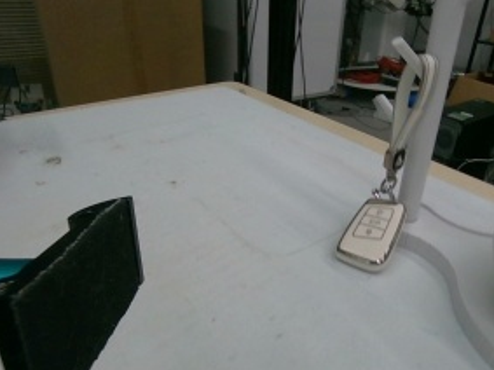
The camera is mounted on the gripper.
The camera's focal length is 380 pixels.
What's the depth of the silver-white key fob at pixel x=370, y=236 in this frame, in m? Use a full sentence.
Seen from the camera, the silver-white key fob at pixel x=370, y=236 lies at a depth of 0.302 meters.
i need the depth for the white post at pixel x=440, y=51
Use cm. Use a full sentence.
Measured from the camera, the white post at pixel x=440, y=51 is 26.4 centimeters away.
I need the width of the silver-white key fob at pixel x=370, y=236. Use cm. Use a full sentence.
Width-wise, the silver-white key fob at pixel x=370, y=236 comes in at 3.9 centimeters.
